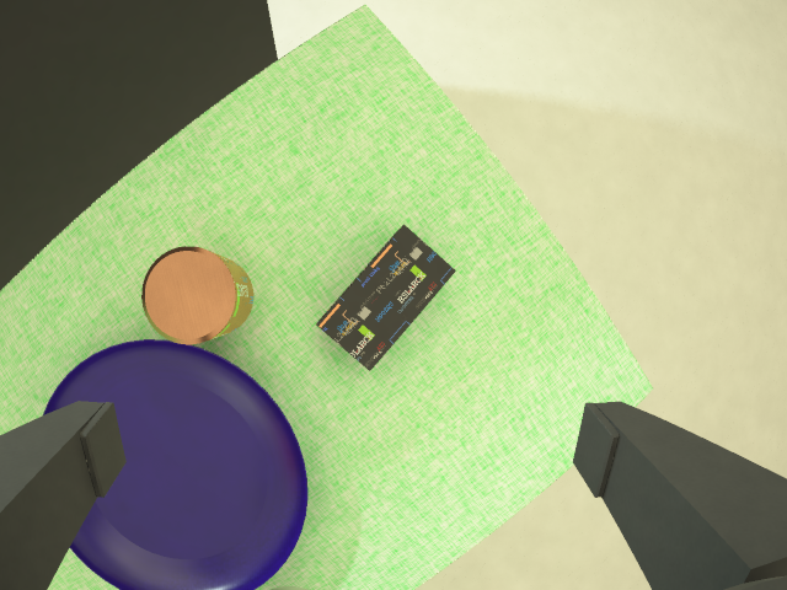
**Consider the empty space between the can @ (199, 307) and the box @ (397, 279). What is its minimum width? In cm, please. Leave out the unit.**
6

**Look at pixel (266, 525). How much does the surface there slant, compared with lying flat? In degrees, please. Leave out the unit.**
24

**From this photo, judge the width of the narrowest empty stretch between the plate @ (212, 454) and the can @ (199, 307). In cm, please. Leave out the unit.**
1

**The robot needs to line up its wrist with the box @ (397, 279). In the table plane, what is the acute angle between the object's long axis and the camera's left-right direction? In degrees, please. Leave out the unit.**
49

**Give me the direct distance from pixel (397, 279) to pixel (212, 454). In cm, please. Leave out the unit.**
24

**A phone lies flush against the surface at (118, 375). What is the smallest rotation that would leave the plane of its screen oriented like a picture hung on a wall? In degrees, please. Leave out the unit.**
65

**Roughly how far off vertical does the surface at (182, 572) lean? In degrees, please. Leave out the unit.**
65

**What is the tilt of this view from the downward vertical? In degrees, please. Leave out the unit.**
7

